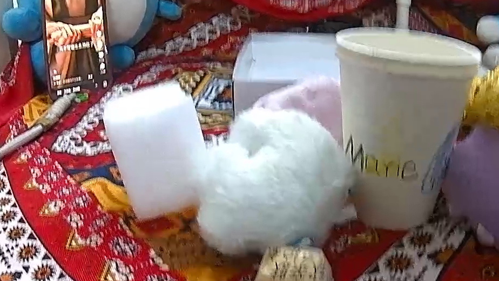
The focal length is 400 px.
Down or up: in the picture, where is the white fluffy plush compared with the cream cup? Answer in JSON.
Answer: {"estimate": "down"}
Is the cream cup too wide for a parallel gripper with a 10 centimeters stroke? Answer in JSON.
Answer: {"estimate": false}
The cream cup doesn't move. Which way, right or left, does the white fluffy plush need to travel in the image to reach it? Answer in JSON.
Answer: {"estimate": "right"}
